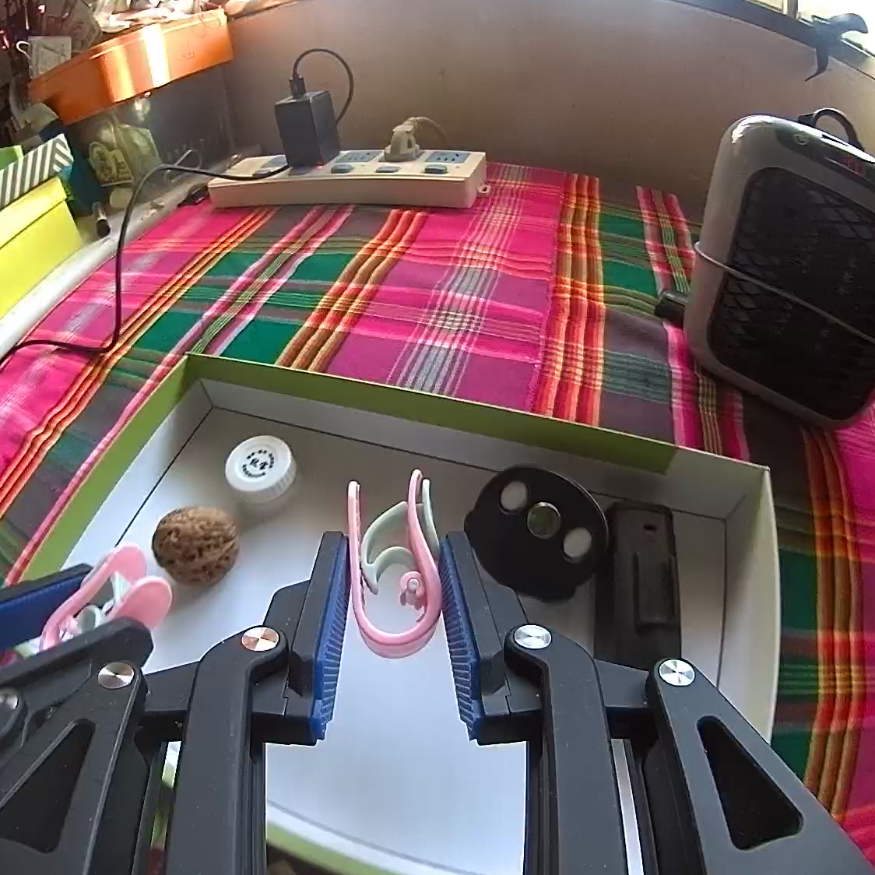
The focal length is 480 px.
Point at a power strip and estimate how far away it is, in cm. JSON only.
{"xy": [349, 181], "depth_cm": 35.2}
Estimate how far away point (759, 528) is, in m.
0.12
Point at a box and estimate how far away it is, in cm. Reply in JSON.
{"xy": [432, 402], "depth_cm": 16.7}
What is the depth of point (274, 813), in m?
0.11
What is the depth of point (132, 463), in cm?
18.0
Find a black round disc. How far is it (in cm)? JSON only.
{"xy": [537, 527], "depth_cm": 14.0}
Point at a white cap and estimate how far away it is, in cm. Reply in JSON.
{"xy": [259, 468], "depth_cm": 17.3}
